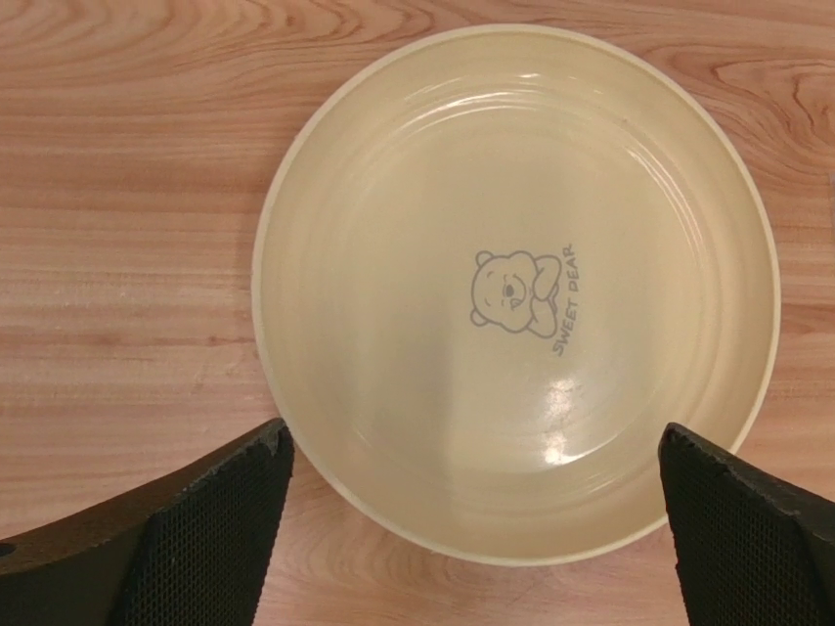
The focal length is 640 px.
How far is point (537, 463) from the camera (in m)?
0.26
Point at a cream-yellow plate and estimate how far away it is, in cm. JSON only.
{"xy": [516, 291], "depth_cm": 25.9}
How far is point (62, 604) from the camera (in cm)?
6.7
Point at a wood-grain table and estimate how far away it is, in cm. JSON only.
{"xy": [34, 192], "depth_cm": 22.9}
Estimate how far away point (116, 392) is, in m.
0.23
